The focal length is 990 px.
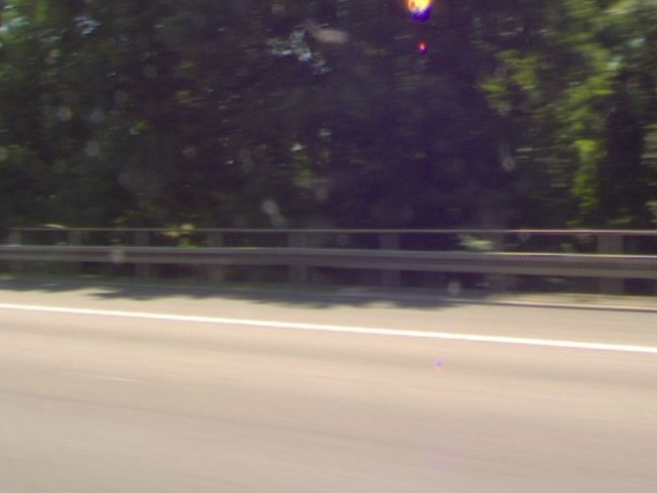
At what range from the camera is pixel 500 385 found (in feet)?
28.0

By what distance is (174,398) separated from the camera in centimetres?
820

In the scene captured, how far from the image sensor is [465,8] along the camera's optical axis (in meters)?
24.4

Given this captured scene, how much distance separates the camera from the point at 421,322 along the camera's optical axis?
1342 centimetres

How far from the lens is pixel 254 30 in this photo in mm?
25433

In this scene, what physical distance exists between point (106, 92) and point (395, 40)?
10697mm

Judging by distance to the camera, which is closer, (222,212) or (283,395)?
(283,395)

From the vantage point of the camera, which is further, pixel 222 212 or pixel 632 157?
pixel 632 157

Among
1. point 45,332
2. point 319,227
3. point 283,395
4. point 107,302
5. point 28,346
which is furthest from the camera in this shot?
point 319,227

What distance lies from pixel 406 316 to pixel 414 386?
568 centimetres

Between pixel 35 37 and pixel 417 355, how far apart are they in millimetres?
23473

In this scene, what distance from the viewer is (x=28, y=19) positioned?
29939 millimetres

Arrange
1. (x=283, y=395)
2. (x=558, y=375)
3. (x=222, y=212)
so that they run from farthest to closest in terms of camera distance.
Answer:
(x=222, y=212), (x=558, y=375), (x=283, y=395)

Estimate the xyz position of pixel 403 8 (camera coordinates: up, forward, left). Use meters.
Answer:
(5.85, 24.96, -1.95)

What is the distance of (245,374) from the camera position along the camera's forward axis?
31.1 feet

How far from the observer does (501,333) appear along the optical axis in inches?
477

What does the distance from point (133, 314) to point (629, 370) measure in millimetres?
8198

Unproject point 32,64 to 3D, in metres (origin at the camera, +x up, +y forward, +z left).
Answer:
(6.19, 35.54, 10.28)

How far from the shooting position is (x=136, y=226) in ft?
86.0

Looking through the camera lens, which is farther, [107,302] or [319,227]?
[319,227]

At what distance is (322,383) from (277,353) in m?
2.00

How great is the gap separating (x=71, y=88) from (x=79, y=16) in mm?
2163

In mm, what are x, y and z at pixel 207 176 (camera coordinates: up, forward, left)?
(1934, 28798, 3430)
